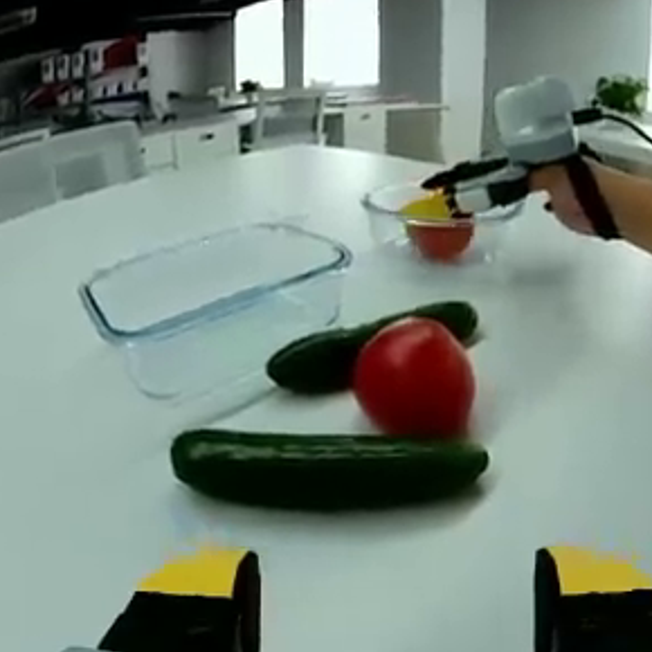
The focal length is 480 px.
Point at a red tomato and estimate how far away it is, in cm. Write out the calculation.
Location: (414, 376)
Endpoints: (354, 378), (473, 378)
Apparent span = 473 - 354 = 119 px
Real span ≈ 6.3 cm
Distance = focal length · real span / apparent span = 480 · 6.3 / 119 = 25.4 cm
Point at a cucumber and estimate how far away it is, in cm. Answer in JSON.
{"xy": [329, 468], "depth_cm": 21.0}
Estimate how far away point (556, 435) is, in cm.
26.6
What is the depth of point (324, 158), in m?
1.094
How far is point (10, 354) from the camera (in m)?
0.325
